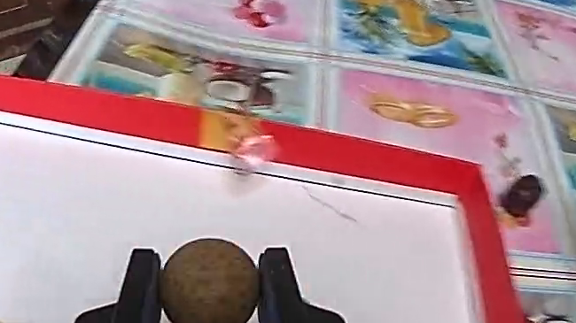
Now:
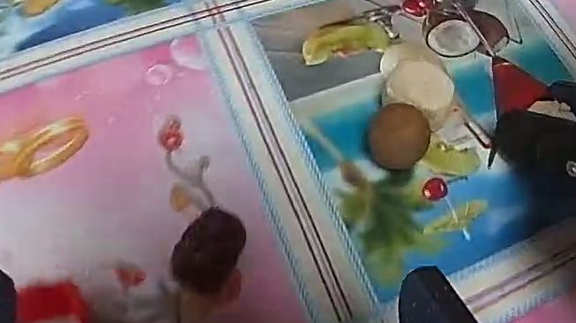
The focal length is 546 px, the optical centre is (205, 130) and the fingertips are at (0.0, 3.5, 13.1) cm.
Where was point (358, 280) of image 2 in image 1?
out of view
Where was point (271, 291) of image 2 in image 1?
[545, 231]
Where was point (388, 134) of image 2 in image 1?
out of view
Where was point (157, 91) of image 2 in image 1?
[493, 116]
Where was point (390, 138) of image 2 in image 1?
out of view
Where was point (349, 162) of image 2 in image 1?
out of view
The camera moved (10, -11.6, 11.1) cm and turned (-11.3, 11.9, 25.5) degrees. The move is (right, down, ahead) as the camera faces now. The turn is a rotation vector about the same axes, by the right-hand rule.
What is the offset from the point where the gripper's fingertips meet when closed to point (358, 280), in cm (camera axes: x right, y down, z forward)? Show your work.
In image 1: out of view, so can't triangulate
Estimated depth ≈ 15.9 cm
Right of the camera ≈ 4.7 cm
Down from the camera ≈ 4.6 cm
From the fingertips = (right, down, depth) - fingertips = (4.7, 4.6, 15.9) - (0.0, 3.5, 13.1) = (4.7, 1.1, 2.8) cm
Between the fingers? no
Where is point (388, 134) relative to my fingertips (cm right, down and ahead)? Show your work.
In image 1: out of view, so can't triangulate
Estimated depth ≈ 16.9 cm
Right of the camera ≈ 5.9 cm
Down from the camera ≈ 0.2 cm
From the fingertips = (right, down, depth) - fingertips = (5.9, 0.2, 16.9) - (0.0, 3.5, 13.1) = (5.9, -3.3, 3.8) cm
Between the fingers? no
